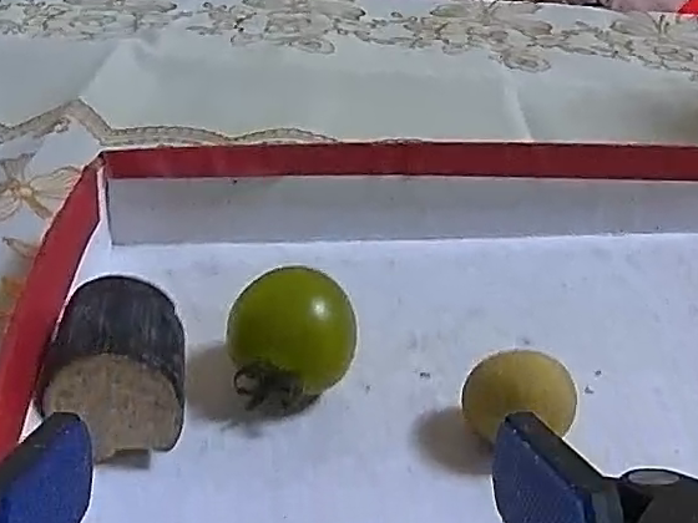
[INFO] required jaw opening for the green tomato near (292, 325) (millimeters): 34
